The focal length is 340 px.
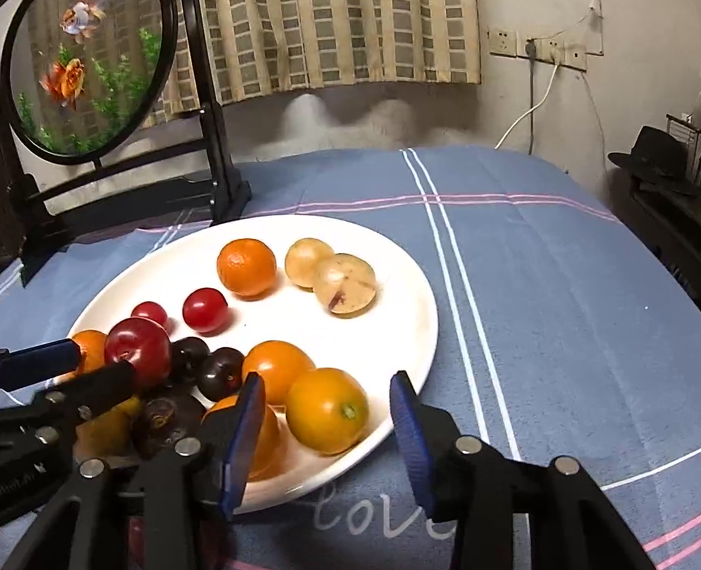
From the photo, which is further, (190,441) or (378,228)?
(378,228)

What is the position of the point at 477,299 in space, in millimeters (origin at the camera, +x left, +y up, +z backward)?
(-86, -10, -220)

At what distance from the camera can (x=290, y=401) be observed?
0.132 m

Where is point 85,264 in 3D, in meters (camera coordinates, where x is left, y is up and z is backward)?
(0.326, 0.028, -0.331)

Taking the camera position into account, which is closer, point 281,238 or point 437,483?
point 437,483

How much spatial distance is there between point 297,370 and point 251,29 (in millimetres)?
860

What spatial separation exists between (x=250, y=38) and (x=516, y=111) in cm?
75.6

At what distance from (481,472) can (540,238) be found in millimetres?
255

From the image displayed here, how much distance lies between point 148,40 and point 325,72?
23.01 inches

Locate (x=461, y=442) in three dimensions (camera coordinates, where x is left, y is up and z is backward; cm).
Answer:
(-2.9, -3.9, -7.7)

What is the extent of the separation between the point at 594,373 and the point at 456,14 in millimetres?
837

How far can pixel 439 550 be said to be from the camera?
0.356ft

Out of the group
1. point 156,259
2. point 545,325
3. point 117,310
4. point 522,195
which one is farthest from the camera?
point 522,195

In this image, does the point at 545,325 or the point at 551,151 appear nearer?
the point at 545,325

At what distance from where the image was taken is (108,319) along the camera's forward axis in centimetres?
22.0

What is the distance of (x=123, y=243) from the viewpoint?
36.3 cm

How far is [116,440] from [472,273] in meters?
0.249

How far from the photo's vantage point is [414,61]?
66.5 centimetres

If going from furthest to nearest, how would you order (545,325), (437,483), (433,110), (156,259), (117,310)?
(433,110) > (156,259) > (117,310) > (545,325) > (437,483)

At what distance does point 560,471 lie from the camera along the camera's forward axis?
63mm

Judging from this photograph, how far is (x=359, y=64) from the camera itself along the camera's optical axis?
749 mm

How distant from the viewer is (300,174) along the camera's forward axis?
1.455 feet

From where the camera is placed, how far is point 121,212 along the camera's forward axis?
36.7 centimetres
